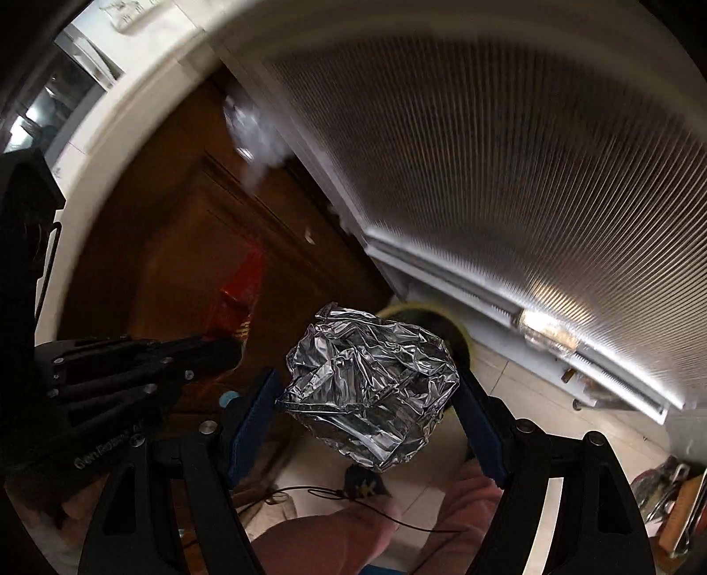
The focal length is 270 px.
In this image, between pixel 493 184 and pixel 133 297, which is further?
pixel 133 297

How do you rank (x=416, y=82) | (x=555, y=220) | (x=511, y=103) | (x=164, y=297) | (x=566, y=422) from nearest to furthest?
(x=511, y=103) → (x=416, y=82) → (x=555, y=220) → (x=164, y=297) → (x=566, y=422)

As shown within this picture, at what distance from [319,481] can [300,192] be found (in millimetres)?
843

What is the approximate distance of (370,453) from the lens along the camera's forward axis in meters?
0.09

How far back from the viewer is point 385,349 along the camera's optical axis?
0.11 meters

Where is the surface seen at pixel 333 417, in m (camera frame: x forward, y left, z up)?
(0.096, 0.010, -0.043)

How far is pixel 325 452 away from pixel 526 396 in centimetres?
64.4

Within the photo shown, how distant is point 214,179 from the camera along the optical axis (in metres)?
0.23

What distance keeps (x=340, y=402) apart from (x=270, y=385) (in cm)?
2.9

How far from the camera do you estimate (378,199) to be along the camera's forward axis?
303mm

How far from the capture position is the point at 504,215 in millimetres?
200

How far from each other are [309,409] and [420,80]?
0.18 metres

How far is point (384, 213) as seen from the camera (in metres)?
0.33

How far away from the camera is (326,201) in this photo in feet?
1.27

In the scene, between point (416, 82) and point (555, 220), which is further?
point (555, 220)

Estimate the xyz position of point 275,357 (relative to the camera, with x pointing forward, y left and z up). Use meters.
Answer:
(0.506, 0.165, -0.104)

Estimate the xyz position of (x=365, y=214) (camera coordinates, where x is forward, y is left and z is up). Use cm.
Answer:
(36.0, -0.7, 12.2)

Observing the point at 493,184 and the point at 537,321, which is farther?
the point at 537,321

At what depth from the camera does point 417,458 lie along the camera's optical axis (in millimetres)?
684

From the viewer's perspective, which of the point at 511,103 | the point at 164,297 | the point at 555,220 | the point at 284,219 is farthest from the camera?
the point at 284,219

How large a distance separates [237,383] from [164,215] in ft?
1.08

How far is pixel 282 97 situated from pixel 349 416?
9.80 inches

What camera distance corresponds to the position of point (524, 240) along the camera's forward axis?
210 mm
